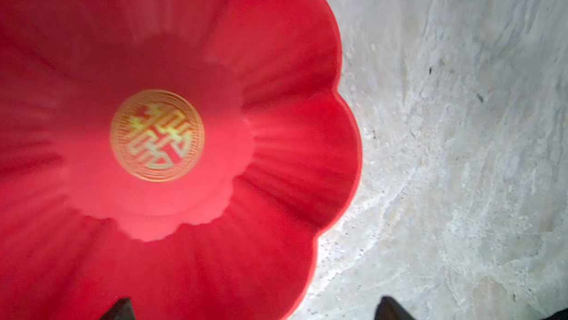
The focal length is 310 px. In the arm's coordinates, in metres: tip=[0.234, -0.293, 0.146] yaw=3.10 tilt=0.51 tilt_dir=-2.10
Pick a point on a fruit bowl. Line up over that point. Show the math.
Fruit bowl: pixel (110, 131)
Going straight down, the gripper lands at: (209, 201)
Gap right in the image ~ -0.066 m
Gap up in the image ~ 0.048 m
Image right, in the arm's axes = (cos(yaw), sin(yaw)) = (cos(3.10), sin(3.10)) = (-0.999, 0.042)
Image up, in the arm's axes = (-sin(yaw), cos(yaw)) = (-0.042, -0.999)
Move = gap right * image right + gap up * image up = -0.066 * (-0.999, 0.042) + 0.048 * (-0.042, -0.999) = (0.064, -0.051) m
Goal = tip + move = (0.234, -0.293) + (0.064, -0.051) = (0.298, -0.344) m
Length of the move = sqrt(0.064**2 + (-0.051)**2) = 0.082 m
Lined up already (within 0.02 m)? 0.082 >= 0.02, so no
